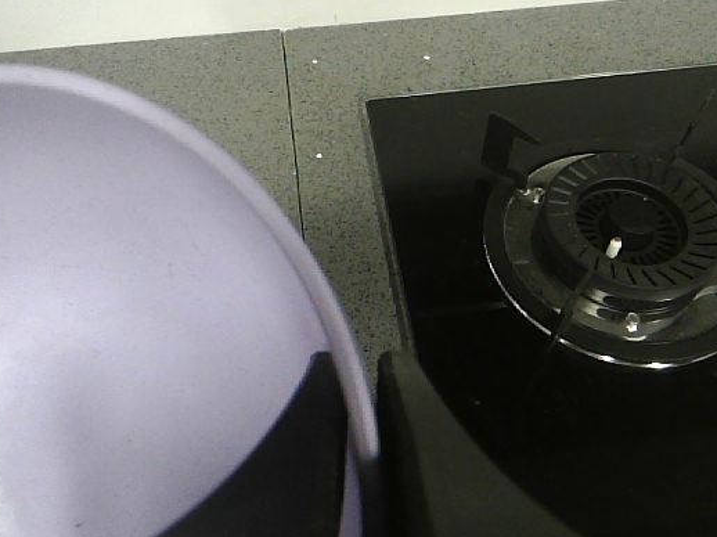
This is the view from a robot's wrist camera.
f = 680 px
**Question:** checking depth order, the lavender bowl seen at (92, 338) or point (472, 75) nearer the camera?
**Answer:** the lavender bowl seen at (92, 338)

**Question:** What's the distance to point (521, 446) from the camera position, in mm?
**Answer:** ~380 mm

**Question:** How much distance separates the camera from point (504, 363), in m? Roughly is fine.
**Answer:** ~0.41 m

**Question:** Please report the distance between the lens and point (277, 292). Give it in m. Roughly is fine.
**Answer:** ~0.15 m

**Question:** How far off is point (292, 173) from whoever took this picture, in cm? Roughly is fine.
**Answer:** ~50 cm

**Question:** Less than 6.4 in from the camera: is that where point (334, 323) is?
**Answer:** yes

